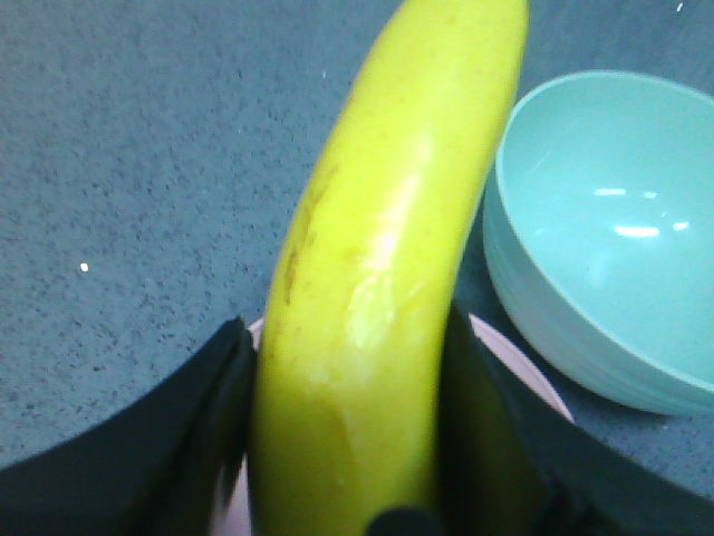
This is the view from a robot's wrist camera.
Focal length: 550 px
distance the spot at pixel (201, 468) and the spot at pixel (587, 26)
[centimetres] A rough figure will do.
58
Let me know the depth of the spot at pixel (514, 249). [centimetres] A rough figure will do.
25
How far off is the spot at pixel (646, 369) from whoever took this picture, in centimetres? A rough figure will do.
22
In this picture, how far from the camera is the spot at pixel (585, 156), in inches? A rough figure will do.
14
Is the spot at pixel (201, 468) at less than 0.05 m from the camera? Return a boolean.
False
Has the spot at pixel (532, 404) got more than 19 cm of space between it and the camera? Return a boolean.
False
